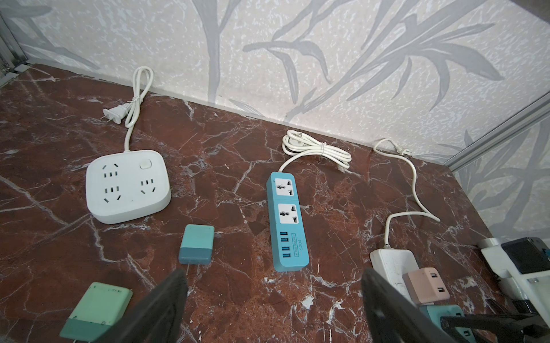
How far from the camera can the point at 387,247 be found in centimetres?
37.1

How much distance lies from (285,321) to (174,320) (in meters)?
0.238

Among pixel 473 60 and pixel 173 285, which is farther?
pixel 473 60

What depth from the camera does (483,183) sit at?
0.598 m

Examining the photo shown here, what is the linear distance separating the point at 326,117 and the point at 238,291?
0.447 metres

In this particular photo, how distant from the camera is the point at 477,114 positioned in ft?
1.765

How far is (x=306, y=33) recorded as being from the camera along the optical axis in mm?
390

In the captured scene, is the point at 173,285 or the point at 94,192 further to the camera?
the point at 94,192

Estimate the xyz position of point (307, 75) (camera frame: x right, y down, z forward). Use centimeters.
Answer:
(7.8, -20.9, 45.4)

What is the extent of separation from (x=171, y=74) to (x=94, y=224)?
33.1 cm

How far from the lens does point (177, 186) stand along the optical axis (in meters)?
0.331

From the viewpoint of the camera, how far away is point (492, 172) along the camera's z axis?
1.909ft

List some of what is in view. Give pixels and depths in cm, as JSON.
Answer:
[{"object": "white square power strip", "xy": [127, 185], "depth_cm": 27.7}, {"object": "blue power strip", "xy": [287, 219], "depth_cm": 32.4}]

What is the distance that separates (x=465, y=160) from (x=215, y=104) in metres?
0.803

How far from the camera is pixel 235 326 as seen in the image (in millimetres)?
250

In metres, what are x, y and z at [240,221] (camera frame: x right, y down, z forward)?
(-0.058, 0.081, 0.330)

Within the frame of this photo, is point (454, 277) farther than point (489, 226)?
No

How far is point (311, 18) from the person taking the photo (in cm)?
37.2
